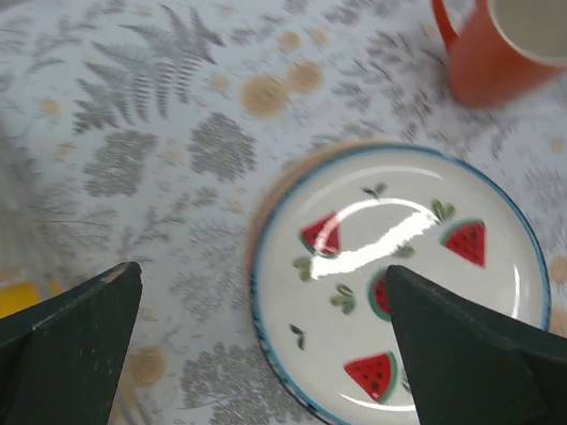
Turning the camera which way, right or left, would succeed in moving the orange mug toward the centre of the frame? right
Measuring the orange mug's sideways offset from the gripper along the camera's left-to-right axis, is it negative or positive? positive
